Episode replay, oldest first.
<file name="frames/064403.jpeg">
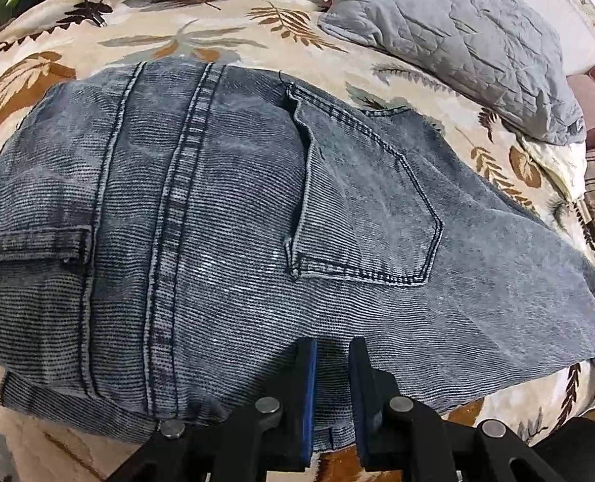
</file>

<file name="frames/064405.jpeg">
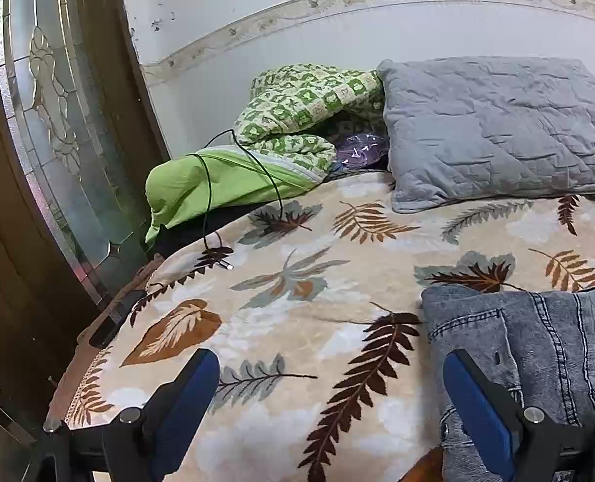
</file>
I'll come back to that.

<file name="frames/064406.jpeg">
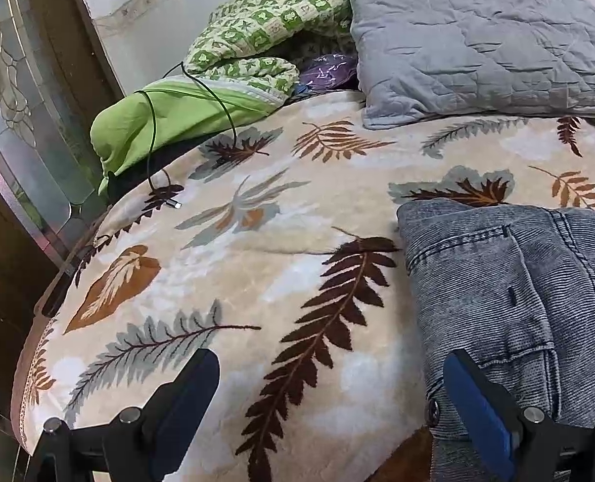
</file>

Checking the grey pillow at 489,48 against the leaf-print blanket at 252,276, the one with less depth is the leaf-print blanket.
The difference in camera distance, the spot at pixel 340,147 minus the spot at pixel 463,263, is 26.9 cm.
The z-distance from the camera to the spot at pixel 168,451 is 6.6 cm.
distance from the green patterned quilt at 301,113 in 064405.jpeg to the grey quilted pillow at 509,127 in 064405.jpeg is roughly 43.2 cm
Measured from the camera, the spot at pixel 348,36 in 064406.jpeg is 58.5 cm away.
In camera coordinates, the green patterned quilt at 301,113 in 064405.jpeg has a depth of 63.1 cm.
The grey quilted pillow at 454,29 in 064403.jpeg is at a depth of 37.7 cm.
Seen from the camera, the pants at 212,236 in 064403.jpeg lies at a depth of 10.8 cm.
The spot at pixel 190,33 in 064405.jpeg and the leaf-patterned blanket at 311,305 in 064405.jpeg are 112.1 cm apart.
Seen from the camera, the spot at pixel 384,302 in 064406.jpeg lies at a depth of 21.0 cm.
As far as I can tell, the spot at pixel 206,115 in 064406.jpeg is 48.7 cm from the camera.
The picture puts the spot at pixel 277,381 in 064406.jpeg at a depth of 18.6 cm.
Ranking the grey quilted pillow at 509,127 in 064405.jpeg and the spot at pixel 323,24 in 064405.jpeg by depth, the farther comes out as the spot at pixel 323,24 in 064405.jpeg.
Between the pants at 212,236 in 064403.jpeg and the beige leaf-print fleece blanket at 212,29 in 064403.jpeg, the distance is 30.6 cm.
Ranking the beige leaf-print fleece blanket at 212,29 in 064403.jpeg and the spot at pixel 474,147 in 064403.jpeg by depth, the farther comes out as the spot at pixel 474,147 in 064403.jpeg.
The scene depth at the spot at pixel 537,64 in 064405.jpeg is 45.1 cm.
